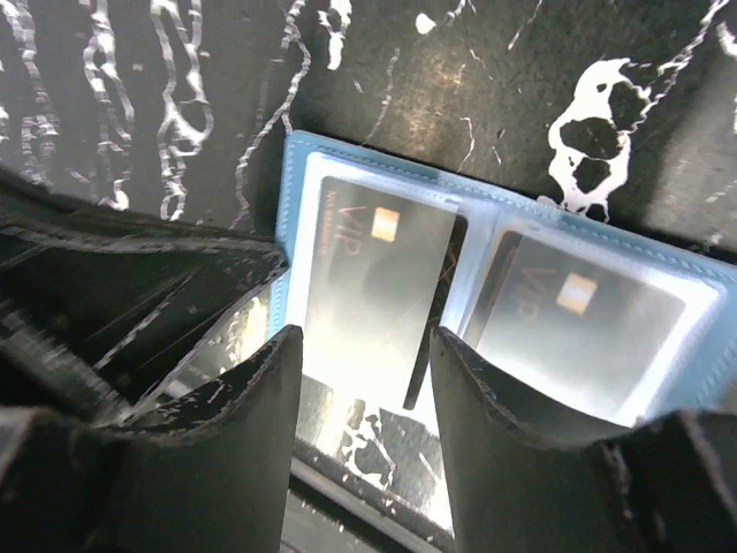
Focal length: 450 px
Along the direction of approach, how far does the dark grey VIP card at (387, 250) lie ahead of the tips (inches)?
~1.3 in
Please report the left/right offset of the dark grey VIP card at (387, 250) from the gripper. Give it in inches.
Right: 0.3 in
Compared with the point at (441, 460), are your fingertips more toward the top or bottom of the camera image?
Top
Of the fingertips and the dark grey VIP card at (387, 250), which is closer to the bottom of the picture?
The fingertips
